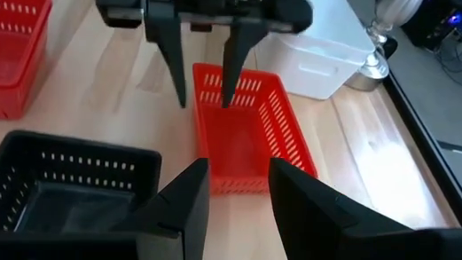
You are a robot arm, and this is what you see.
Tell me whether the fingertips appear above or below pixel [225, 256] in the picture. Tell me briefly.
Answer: The fingertips appear above pixel [225, 256] in the picture.
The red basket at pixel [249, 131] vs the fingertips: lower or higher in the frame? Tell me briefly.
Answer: The red basket at pixel [249, 131] is higher in the frame.
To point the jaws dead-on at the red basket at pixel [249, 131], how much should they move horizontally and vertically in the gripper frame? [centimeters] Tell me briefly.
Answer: It's 2.7 centimeters right and 7.8 centimeters down.
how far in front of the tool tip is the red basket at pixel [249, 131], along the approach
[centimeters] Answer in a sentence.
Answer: Along the tool axis, the red basket at pixel [249, 131] sits beyond the tool tip by 24.0 centimeters.
